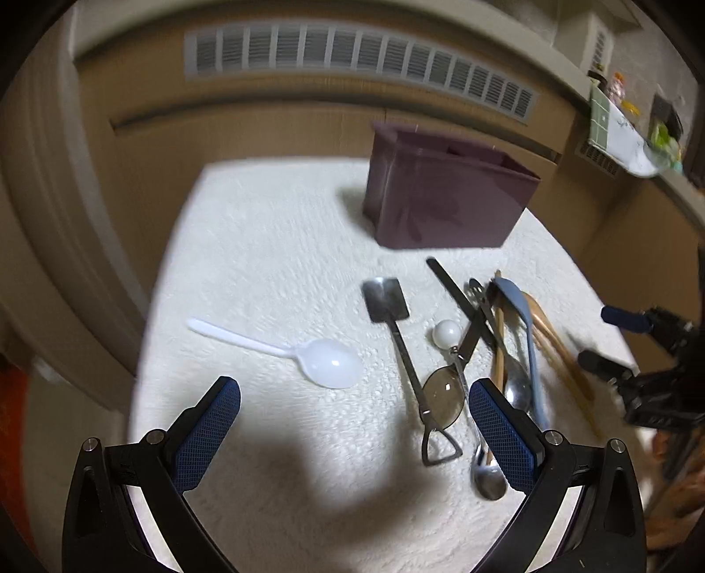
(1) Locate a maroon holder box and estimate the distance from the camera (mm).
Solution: <445, 206>, 230 mm
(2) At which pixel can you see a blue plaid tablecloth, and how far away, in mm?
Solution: blue plaid tablecloth not visible
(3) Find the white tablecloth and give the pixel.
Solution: <265, 246>
